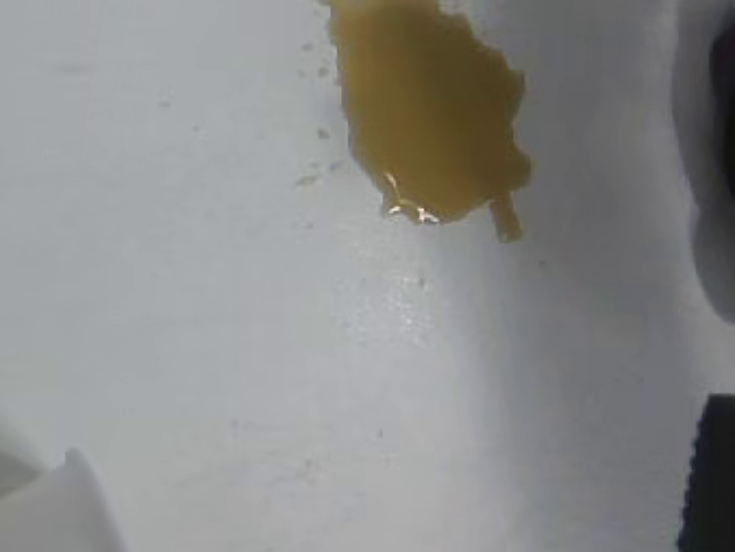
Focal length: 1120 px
Is the camera more than 10 cm away from point (51, 7)? True or false?
=> True.
Which is further into the scene, point (5, 496) or point (666, 472)?
=> Point (666, 472).
need distance point (583, 444) to point (475, 209)
=> About 7.2 cm.
In this photo, does point (583, 444) lie less than 80 cm from the point the shot was taken from? True or false?
=> True.
need distance point (618, 64) to point (51, 7)
=> About 15.5 cm.
Taking 20 cm as the threshold, is point (462, 7) beyond it from the camera? True or false?
=> True.
is point (618, 64) closer than 50 cm to the camera
True or false?
=> True.
